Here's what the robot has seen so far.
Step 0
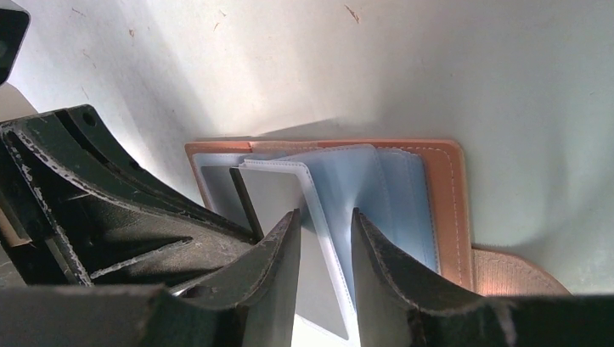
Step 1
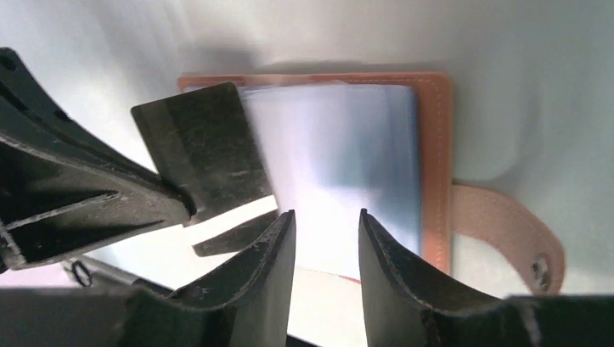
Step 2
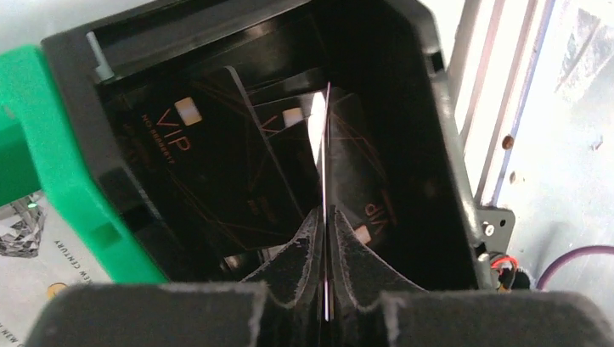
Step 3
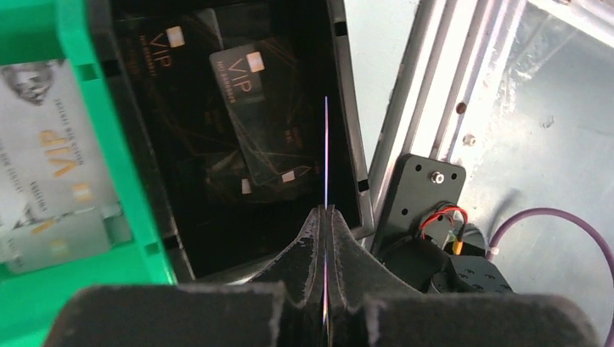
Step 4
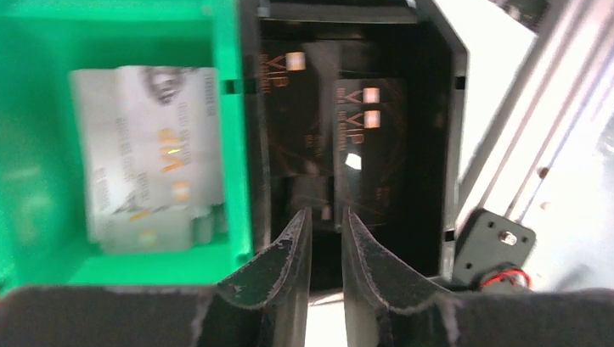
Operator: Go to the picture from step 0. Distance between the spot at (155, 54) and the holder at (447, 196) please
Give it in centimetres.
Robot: ~16.9 cm
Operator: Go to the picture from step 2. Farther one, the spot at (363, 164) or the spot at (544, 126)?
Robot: the spot at (544, 126)
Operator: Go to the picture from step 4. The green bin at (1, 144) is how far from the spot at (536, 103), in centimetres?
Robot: ~35.8 cm
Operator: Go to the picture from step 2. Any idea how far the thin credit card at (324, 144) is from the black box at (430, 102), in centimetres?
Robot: ~5.6 cm
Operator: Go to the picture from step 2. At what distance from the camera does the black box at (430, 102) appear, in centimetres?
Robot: ~13.6 cm
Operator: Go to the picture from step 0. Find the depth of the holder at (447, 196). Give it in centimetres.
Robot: ~12.1 cm
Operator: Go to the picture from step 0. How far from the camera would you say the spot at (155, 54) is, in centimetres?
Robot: ~20.3 cm
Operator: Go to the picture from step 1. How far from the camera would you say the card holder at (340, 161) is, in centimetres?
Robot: ~15.5 cm
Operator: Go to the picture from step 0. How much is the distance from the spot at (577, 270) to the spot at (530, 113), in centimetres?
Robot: ~5.3 cm
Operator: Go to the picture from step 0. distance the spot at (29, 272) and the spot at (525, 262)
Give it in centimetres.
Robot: ~20.4 cm
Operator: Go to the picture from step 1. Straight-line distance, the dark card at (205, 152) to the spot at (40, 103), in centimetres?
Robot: ~8.5 cm
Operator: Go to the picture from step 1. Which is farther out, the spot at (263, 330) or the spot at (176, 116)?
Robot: the spot at (176, 116)
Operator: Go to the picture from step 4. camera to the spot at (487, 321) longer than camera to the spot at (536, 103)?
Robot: nope
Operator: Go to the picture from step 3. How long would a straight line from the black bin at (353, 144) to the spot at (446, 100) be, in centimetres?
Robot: ~14.8 cm
